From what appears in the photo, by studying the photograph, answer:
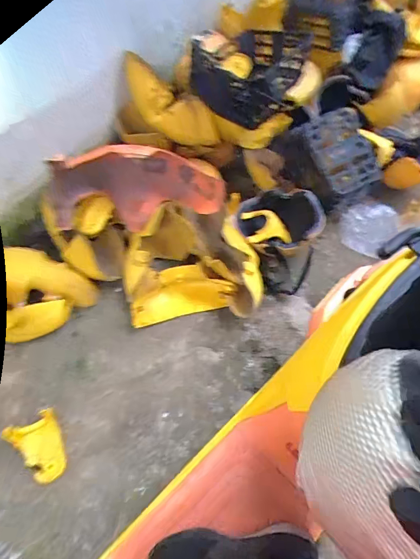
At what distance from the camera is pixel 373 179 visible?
129.3 centimetres

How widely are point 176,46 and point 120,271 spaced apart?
89.5cm

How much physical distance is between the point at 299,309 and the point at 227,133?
0.617m

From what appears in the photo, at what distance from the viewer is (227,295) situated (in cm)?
113.8

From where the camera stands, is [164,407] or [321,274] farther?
[321,274]

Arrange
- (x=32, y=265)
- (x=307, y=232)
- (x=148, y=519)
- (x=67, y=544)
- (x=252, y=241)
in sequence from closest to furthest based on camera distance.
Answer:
(x=148, y=519), (x=67, y=544), (x=32, y=265), (x=252, y=241), (x=307, y=232)

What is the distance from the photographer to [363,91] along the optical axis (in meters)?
1.491

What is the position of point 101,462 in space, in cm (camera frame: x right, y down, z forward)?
(-27.9, 47.1, 97.6)

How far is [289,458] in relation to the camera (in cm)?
70.7

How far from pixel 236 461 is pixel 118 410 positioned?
437mm

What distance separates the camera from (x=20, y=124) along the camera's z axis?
124.6cm

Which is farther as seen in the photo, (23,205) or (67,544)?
(23,205)

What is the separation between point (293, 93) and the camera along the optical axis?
4.213 feet

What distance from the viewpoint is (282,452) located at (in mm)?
710

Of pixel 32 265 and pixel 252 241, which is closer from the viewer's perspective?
pixel 32 265

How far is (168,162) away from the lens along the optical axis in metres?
1.104

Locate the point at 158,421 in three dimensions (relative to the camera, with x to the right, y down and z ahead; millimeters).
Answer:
(-139, 387, 1030)

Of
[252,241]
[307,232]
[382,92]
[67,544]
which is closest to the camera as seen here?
[67,544]

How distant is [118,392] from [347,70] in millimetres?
1417

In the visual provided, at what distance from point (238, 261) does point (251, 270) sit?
12.3 cm

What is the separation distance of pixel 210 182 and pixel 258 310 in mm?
417

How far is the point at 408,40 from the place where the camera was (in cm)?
162.7

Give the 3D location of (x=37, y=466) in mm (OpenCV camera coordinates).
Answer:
(-433, 468, 951)
